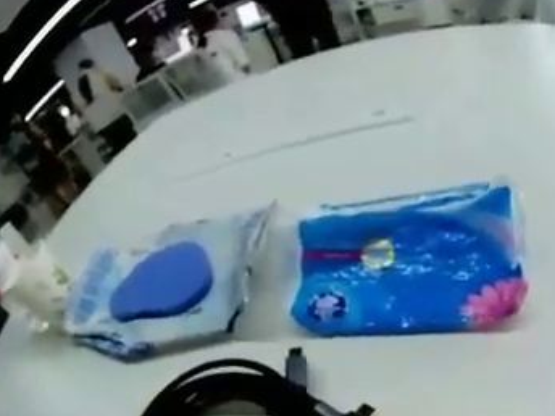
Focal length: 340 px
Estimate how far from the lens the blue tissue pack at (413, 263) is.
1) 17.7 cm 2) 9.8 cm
1)
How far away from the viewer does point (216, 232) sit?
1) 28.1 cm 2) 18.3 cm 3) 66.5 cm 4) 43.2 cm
1)
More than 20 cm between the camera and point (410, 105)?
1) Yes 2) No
1)
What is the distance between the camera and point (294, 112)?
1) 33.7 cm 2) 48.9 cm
2)
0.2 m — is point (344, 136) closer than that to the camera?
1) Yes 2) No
2)
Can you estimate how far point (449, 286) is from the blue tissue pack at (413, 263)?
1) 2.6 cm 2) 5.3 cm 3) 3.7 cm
1)
